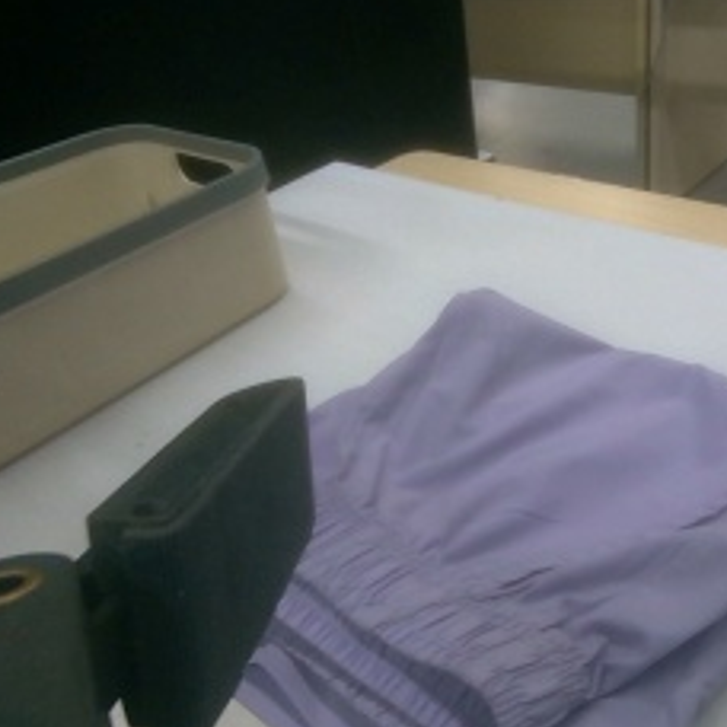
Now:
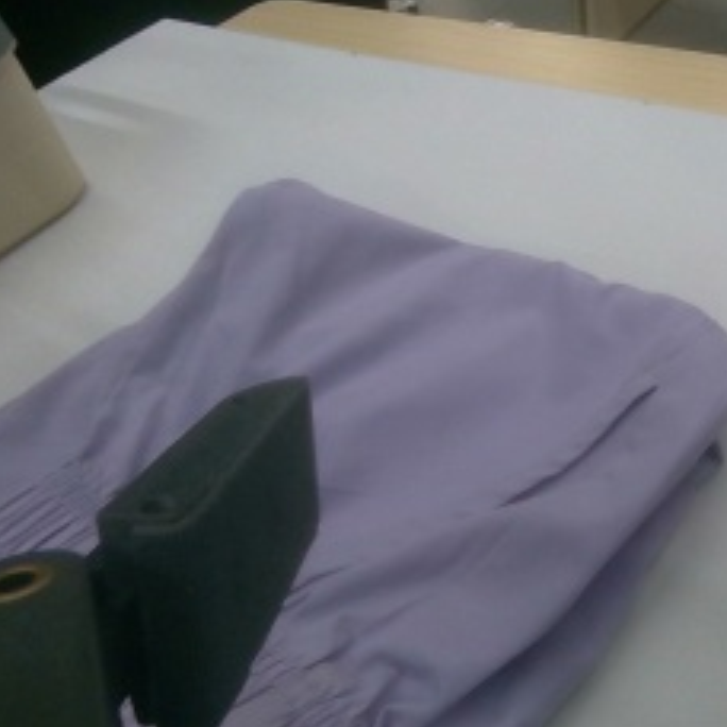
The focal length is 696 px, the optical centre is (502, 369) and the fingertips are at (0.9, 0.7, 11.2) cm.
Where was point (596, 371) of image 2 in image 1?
out of view
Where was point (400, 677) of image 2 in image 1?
[609, 643]
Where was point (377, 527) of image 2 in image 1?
[576, 541]
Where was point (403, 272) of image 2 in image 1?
[575, 364]
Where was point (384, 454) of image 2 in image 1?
[572, 494]
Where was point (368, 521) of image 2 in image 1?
[568, 537]
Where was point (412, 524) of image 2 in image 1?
[604, 542]
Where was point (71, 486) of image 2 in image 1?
[332, 497]
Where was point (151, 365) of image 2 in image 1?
[379, 417]
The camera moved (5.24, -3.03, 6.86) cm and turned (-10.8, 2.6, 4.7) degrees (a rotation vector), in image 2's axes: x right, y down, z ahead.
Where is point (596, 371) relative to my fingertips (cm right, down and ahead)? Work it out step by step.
In image 1: out of view, so can't triangulate
Depth by eye ≈ 21.8 cm
Right of the camera = (x − centre x) × depth ÷ focal length = (596 − 502) × 21.8 ÷ 696 = 2.9 cm
Down from the camera = (y − centre y) × depth ÷ focal length = (371 − 369) × 21.8 ÷ 696 = 0.1 cm
From the fingertips = (right, down, depth) − fingertips = (2.9, 0.1, 21.8) − (0.9, 0.7, 11.2) = (2.0, -0.6, 10.6) cm
Would closing now pinch that exact spot? no
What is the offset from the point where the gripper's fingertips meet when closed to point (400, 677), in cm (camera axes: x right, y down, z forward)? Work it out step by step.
In image 1: (609, 643)
Lens distortion: small
Corrected for the turn = (609, 643) rotated by (10.8, -2.6, -4.7) degrees = (588, 492)
Parallax in x = 588 − 400 = 188 px
Pixels from centre = 588 − 502 = 86 px
Depth = (focal length × move right − pixels from centre × move ahead) ÷ parallax = (696 × 5.24 − 86 × 6.86) ÷ 188 = (3647.04 − 589.96) ÷ 188 = 3057.08 ÷ 188 = 16.3 cm
Right of the camera = (x − centre x) × depth ÷ focal length = (400 − 502) × 16.3 ÷ 696 = -2.4 cm
Down from the camera = (y − centre y) × depth ÷ focal length = (677 − 369) × 16.3 ÷ 696 = 7.2 cm
From the fingertips = (right, down, depth) − fingertips = (-2.4, 7.2, 16.3) − (0.9, 0.7, 11.2) = (-3.3, 6.5, 5.1) cm
Would closing now pinch that exact spot? no
